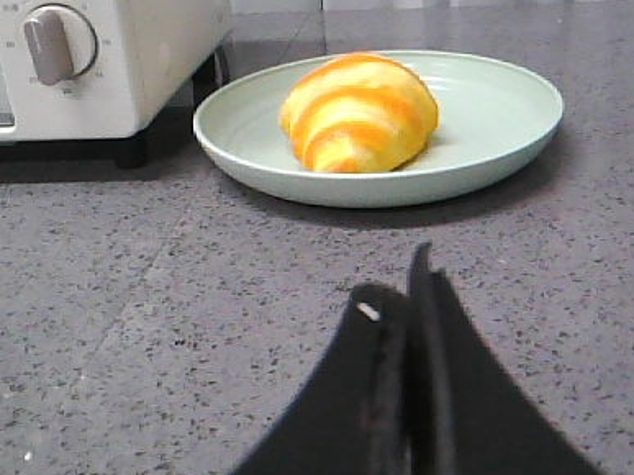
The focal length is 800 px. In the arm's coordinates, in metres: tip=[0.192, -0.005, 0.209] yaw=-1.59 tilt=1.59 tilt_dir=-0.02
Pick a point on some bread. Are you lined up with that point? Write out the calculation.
Bread: at (357, 110)
Where the gripper would land if lowered straight down: below the picture
Error right in the picture ≈ -0.025 m
Error up in the picture ≈ 0.274 m
Picture right, in the arm's axes = (cos(yaw), sin(yaw)) = (cos(-1.59), sin(-1.59)) = (-0.019, -1.000)
Picture up, in the arm's axes = (-sin(yaw), cos(yaw)) = (1.000, -0.019)
Move = error right × picture right + error up × picture up = -0.025 × (-0.019, -1.000) + 0.274 × (1.000, -0.019) = (0.274, 0.020) m
Goal = tip + move = (0.192, -0.005) + (0.274, 0.020) = (0.466, 0.015) m
Length of the move = √(0.274² + 0.020²) = 0.275 m
Lined up (within 0.02 m)? 0.275 ≥ 0.02, so no
